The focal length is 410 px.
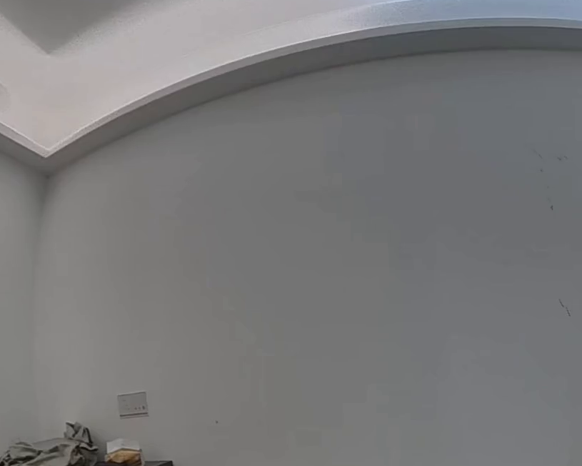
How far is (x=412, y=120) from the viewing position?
160.7 cm

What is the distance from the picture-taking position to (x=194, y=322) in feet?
5.381

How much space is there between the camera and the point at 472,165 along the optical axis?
1.457m

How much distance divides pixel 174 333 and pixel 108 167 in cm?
103.4

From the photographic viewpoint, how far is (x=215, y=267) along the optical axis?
168.3cm

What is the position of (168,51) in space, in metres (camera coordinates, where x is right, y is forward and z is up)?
(-0.731, 2.163, 1.018)

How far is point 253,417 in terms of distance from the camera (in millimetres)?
1427

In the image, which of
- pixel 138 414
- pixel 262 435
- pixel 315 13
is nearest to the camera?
pixel 262 435

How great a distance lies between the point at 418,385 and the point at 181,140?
1.558m

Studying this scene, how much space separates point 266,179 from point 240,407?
910 millimetres

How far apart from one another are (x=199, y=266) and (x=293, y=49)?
39.50 inches

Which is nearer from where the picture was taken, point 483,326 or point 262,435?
point 483,326

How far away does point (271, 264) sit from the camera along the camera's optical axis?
159.5cm

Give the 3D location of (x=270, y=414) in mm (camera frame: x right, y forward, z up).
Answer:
(-102, 1408, -649)

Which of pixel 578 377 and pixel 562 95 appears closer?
pixel 578 377

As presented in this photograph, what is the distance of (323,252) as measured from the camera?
1535mm

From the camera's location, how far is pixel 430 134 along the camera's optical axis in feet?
5.114

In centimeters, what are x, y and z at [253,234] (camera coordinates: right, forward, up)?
(-14.9, 166.6, -0.3)

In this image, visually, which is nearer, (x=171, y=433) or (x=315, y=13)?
(x=171, y=433)

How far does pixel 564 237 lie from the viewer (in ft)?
4.089

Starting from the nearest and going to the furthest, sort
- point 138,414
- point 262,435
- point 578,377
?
point 578,377
point 262,435
point 138,414

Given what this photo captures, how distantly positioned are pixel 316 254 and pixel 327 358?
391 mm

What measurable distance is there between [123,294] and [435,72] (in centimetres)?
166.4
